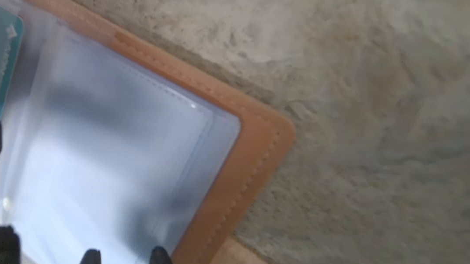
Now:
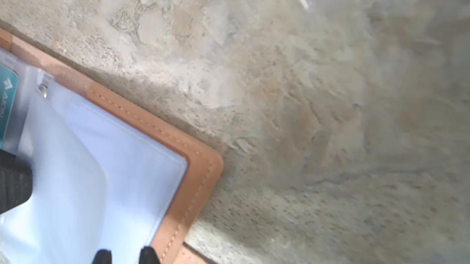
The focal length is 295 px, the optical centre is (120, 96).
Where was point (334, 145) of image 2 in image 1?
[429, 112]
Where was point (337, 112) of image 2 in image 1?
[440, 66]
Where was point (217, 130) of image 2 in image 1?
[265, 90]
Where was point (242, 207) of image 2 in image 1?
[289, 189]
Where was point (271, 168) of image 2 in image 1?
[334, 141]
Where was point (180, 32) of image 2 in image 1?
out of view
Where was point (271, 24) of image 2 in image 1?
out of view
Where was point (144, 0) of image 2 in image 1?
out of view
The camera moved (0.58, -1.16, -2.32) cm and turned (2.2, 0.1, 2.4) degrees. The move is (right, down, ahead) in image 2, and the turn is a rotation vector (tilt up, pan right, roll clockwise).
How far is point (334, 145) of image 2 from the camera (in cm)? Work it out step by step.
In image 1: (429, 112)
Lens distortion: small
Corrected for the turn = (429, 112) rotated by (-2.2, -0.1, -2.4) degrees = (429, 110)
Shift in x = 429 - 334 = 95 px
Pixels from centre = 429 - 120 = 309 px
Depth = (focal length * move right - pixels from centre * move ahead) / shift = (295 * 0.58 - 309 * (-2.32)) / 95 = (171.1 - (-716.88)) / 95 = 887.98 / 95 = 9.3 cm
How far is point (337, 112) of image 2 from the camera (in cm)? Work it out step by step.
In image 1: (440, 66)
Lens distortion: small
Corrected for the turn = (440, 66) rotated by (-2.2, -0.1, -2.4) degrees = (436, 64)
Shift in x = 436 - 337 = 99 px
Pixels from centre = 436 - 120 = 316 px
Depth = (focal length * move right - pixels from centre * move ahead) / shift = (295 * 0.58 - 316 * (-2.32)) / 99 = (171.1 - (-733.12)) / 99 = 904.22 / 99 = 9.1 cm
